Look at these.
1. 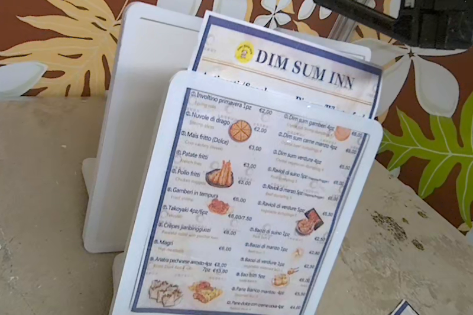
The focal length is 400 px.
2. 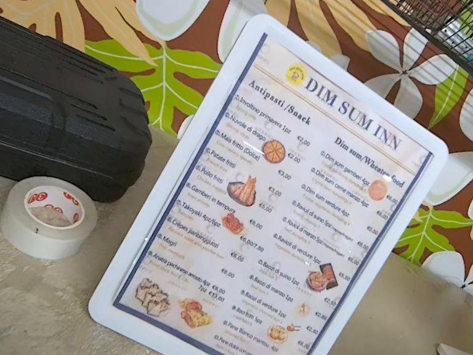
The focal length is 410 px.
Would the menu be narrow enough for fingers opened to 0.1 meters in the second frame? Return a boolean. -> False
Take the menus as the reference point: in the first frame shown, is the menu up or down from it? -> Down
